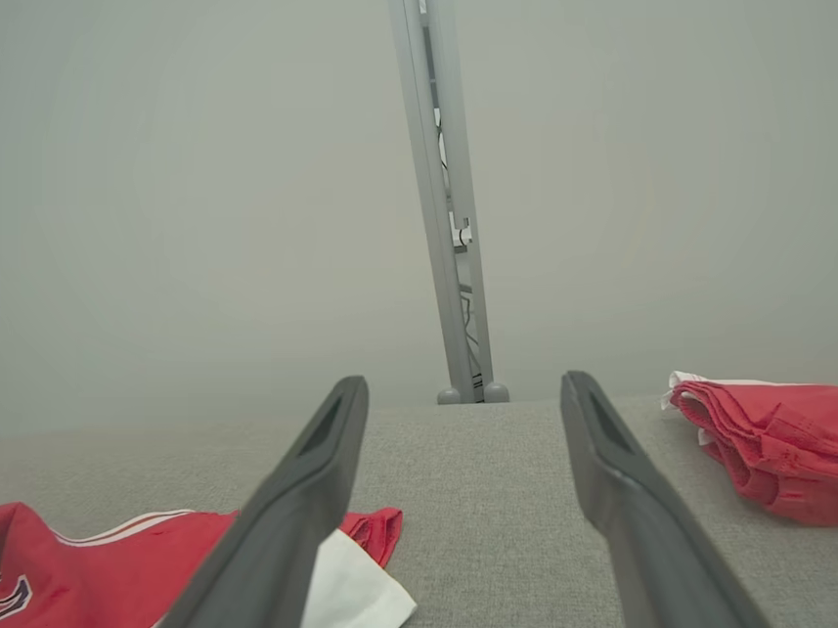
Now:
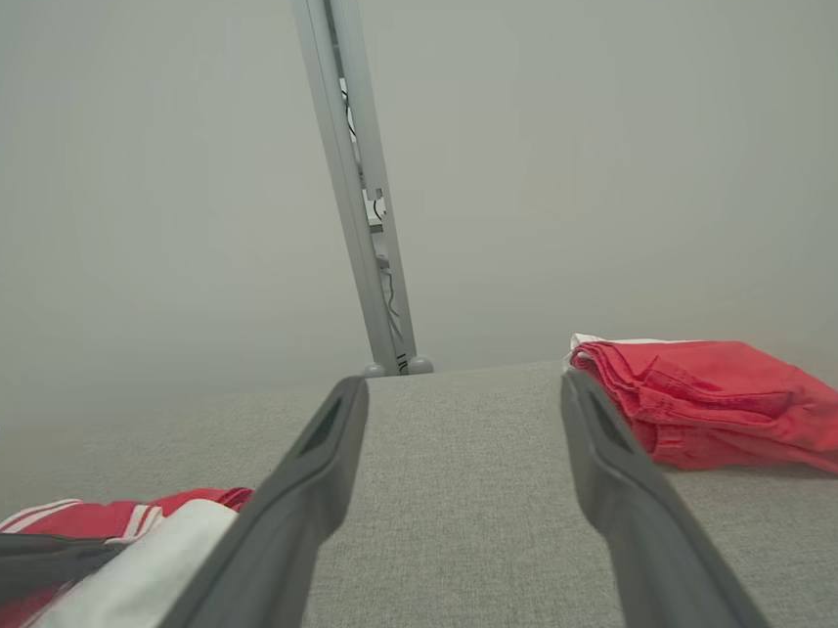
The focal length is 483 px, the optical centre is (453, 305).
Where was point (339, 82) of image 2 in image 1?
[434, 112]
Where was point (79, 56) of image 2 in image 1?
[199, 90]
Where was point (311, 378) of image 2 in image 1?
[390, 396]
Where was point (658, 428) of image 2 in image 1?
[780, 480]
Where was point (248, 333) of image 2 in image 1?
[334, 349]
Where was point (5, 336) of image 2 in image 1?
[116, 341]
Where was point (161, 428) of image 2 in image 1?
[264, 440]
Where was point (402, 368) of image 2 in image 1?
[477, 393]
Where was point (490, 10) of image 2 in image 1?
[584, 42]
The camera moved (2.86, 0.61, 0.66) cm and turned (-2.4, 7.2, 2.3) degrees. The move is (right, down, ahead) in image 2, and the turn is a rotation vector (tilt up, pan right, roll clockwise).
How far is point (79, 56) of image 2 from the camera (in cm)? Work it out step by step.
In image 1: (199, 90)
Lens distortion: too large to triangulate
Estimated depth ≈ 59.0 cm
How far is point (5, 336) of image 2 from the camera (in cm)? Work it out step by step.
In image 1: (116, 341)
Lens distortion: too large to triangulate
Estimated depth ≈ 72.8 cm
